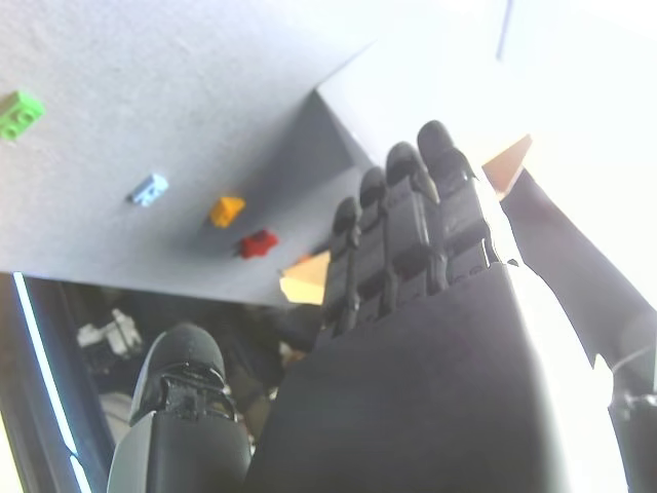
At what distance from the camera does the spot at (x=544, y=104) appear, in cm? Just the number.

47.7

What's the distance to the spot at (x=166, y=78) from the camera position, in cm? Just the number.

25.7

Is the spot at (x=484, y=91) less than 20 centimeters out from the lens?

Nope

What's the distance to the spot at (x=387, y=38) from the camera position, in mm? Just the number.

332

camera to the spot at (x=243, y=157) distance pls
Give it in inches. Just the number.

14.6

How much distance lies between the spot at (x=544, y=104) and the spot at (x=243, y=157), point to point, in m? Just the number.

0.420

